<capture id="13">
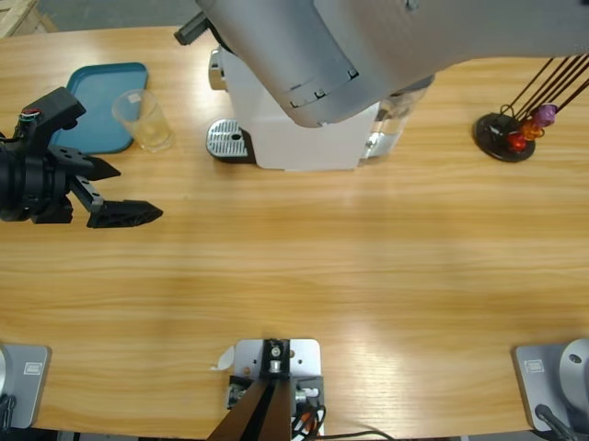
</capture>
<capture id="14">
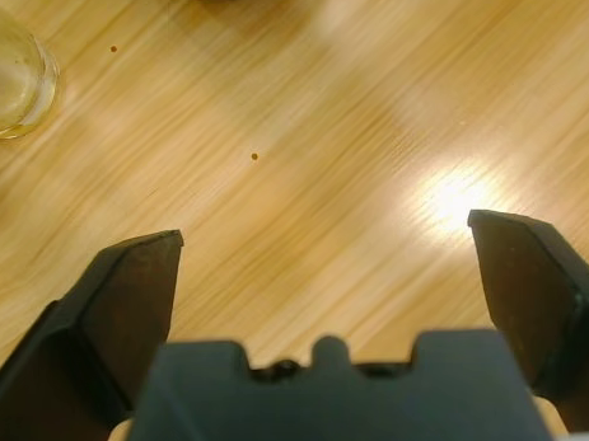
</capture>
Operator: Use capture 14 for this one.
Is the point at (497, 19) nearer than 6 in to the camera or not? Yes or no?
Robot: No.
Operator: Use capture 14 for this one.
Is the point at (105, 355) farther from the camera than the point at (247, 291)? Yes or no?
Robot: No.
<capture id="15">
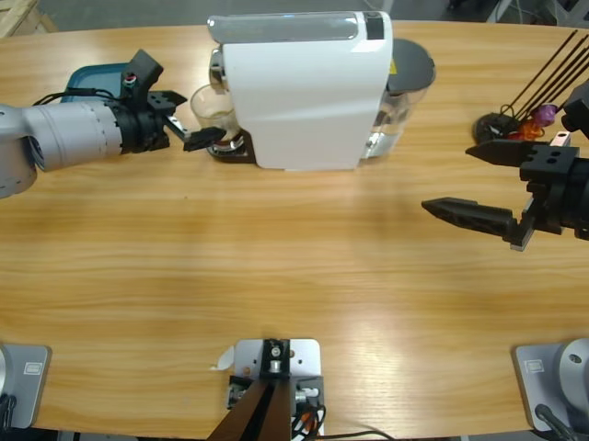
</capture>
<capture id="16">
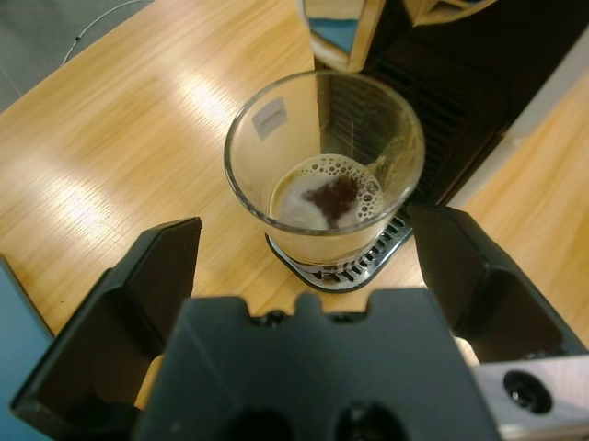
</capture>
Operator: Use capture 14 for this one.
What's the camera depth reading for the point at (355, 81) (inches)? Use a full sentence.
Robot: The image puts the point at (355, 81) at a depth of 9.1 in.
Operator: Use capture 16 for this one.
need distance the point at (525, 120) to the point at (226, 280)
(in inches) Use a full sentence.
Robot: Measured in 3D, the distance from the point at (525, 120) to the point at (226, 280) is 7.2 in.
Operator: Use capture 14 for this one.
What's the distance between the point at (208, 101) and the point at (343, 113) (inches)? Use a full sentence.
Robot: A string stretched from the point at (208, 101) to the point at (343, 113) would measure 3.1 in.
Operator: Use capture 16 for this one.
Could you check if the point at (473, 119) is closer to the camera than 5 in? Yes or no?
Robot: Yes.
